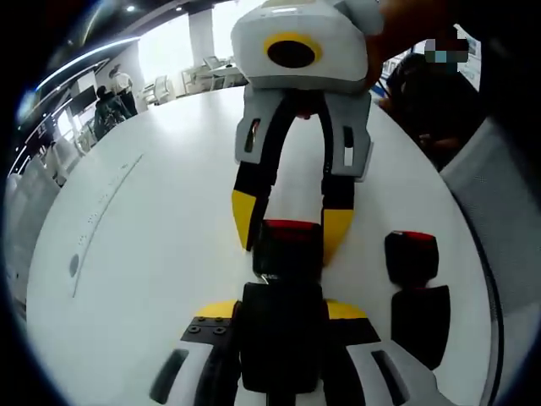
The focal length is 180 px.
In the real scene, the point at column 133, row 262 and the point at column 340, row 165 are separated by 22.1 centimetres, point to point.
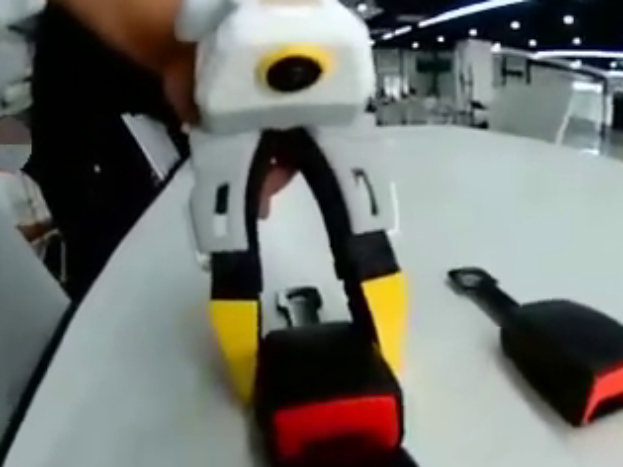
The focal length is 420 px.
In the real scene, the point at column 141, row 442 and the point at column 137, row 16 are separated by 22.5 centimetres, point to point.
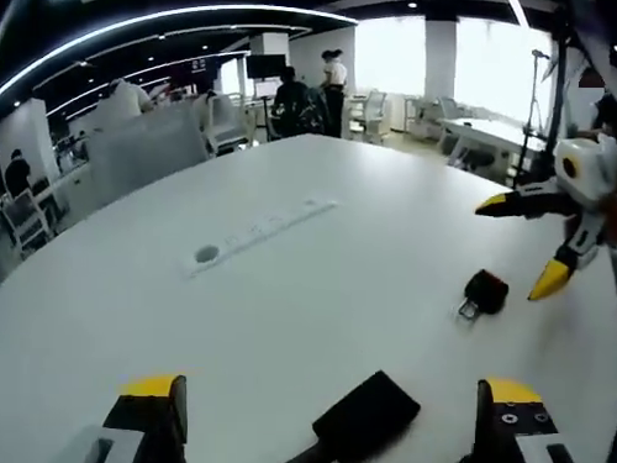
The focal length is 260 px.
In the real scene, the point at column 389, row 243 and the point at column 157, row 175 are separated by 82.5 centimetres, point to point.
